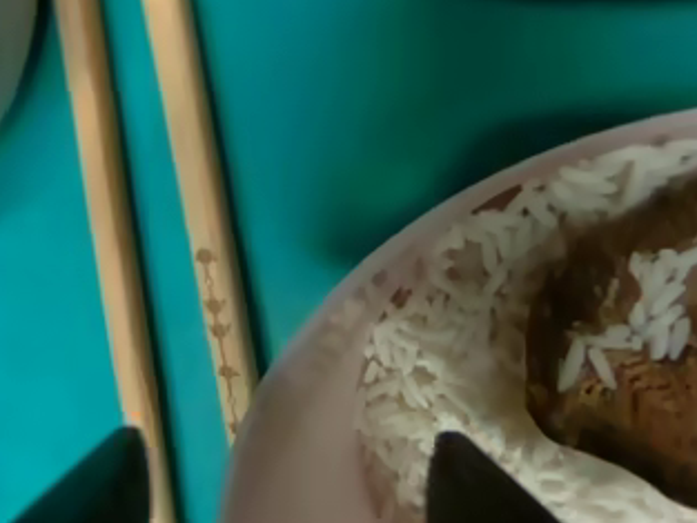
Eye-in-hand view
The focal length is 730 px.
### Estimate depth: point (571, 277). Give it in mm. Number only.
91

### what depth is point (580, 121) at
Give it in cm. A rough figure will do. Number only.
11

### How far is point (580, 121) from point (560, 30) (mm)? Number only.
14

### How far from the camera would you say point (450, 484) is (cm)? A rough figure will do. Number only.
9

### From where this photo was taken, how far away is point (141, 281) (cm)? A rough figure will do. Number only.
13

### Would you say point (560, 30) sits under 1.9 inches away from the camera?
No.

